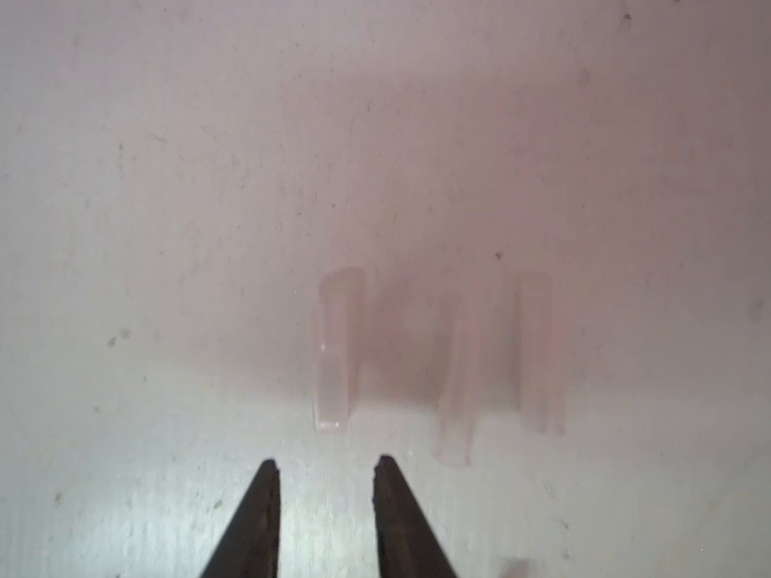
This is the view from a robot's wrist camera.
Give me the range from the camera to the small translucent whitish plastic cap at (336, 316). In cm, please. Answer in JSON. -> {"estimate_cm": 13}
